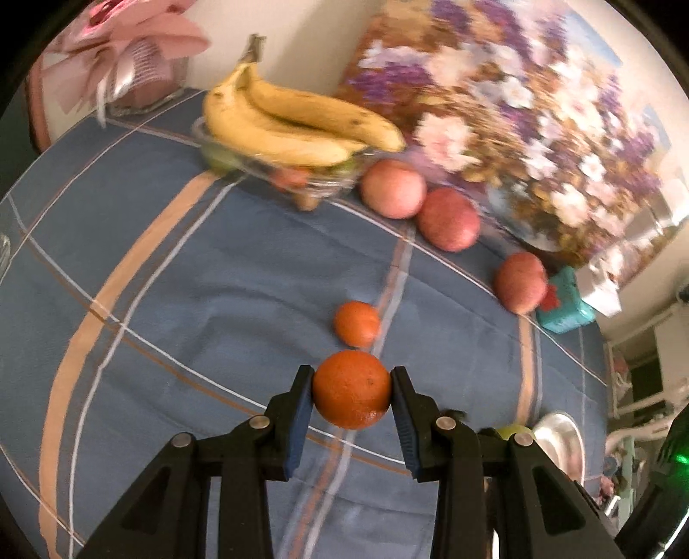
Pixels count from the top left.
- How far is pixel 195,114 from me, looking through this camera? (Unit: cm)
- 28.2 centimeters
- Give me the range from the camera to the bananas @ 297,125. (Unit: cm)
- 23.0 centimeters
- From where the camera stands, is the blue striped tablecloth @ 215,275 or pixel 546,198 closer?
- the blue striped tablecloth @ 215,275
- what depth is pixel 463,301 at
(Unit: cm)
- 28.5 centimeters
- Looking from the camera, how much further away is pixel 236,222 than pixel 316,501? (Unit: cm)
- 7.4 centimeters
- Please report the distance between the lens and pixel 537,425. (Unit: cm)
- 21.5 centimeters
